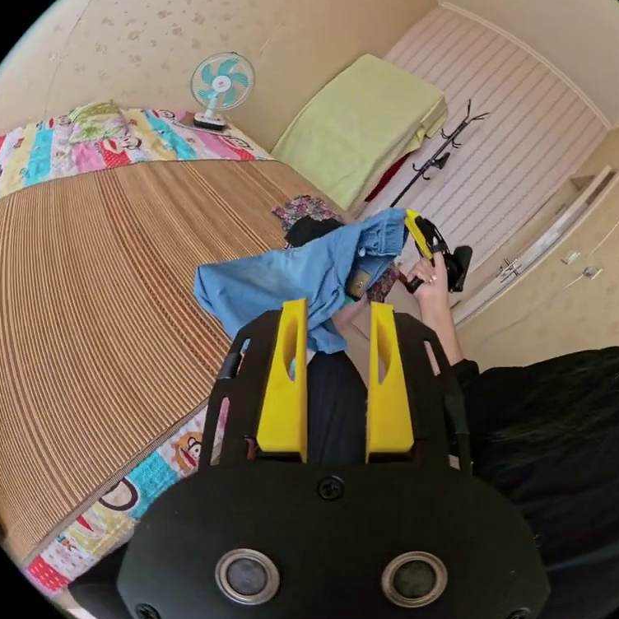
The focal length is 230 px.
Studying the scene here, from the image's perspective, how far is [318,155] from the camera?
1831 millimetres

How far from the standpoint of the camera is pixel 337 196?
1883 mm

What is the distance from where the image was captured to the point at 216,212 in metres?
0.68

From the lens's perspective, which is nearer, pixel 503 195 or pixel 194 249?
pixel 194 249

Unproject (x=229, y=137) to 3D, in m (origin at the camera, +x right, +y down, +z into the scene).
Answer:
(-0.513, -1.009, 1.129)

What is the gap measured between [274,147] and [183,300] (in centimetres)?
217.3

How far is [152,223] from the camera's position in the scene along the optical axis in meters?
0.53

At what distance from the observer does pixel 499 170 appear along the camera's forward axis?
4.571 feet

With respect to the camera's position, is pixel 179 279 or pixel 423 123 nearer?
pixel 179 279

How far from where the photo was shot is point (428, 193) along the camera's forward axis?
5.964 feet

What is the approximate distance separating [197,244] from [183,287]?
0.499 ft

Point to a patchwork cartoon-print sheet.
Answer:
(50,146)

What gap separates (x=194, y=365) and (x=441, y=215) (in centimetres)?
227.5

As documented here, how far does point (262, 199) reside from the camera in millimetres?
852

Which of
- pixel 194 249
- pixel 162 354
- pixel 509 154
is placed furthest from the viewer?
pixel 509 154

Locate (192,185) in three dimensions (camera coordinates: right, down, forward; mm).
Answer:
(-422, -423, 699)

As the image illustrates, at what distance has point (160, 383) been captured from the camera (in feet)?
1.11

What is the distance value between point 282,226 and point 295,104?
173.1cm
